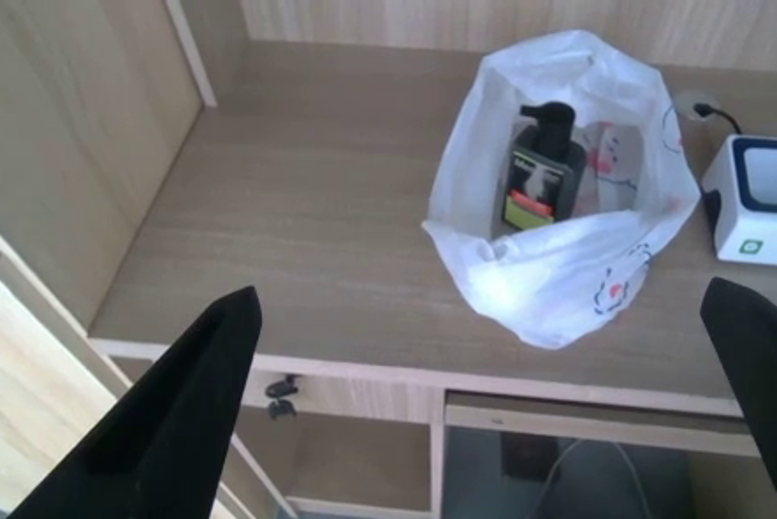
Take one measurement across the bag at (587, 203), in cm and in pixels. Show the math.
Actual size ≈ 22.0 cm
Edges: (452, 129), (663, 246)
Size in pixels = √((663 − 452)² + (246 − 129)²) = 241 px
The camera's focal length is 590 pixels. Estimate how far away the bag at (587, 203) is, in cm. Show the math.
Depth = focal length × actual size ÷ size in pixels = 590 × 22.0 ÷ 241 = 53.9 cm
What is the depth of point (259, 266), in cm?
55.3
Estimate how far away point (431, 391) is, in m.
0.559
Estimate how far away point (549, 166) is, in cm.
50.1
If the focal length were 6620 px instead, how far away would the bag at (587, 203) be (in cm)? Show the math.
Depth = focal length × actual size ÷ size in pixels = 6620 × 22.0 ÷ 241 = 604.3 cm
